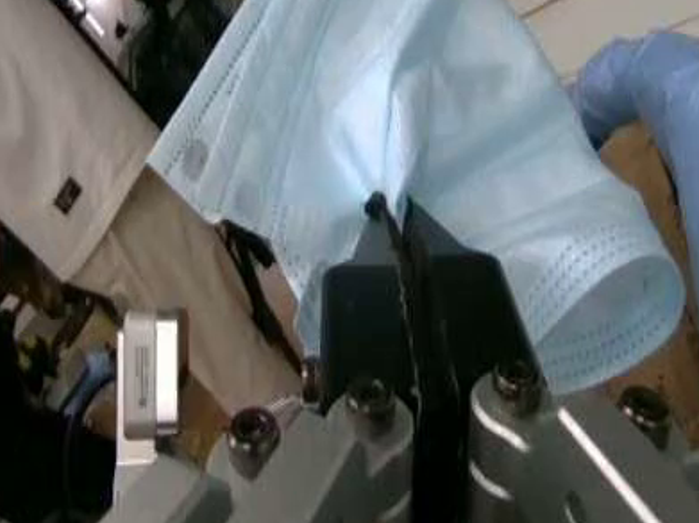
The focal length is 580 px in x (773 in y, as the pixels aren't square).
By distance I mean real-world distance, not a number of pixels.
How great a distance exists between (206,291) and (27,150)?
37.6 cm

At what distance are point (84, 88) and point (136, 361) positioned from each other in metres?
0.915

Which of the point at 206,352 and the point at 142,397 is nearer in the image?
the point at 142,397

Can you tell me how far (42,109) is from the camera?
1006mm

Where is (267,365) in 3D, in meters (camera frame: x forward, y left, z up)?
(1.219, 0.176, -0.163)

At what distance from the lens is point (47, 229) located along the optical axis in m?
1.056

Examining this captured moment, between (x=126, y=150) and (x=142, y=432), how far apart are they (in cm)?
89.6

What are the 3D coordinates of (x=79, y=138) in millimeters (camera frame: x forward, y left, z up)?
(1030, 492, 168)

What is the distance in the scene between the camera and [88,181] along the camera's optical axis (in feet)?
3.421

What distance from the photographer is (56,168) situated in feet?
3.377

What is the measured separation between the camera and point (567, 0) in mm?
400

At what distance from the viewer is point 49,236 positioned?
1060mm

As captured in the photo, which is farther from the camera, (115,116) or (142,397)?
(115,116)

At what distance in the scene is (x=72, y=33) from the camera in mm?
1038

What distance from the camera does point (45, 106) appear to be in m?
1.008

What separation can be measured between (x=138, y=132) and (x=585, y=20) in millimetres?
897
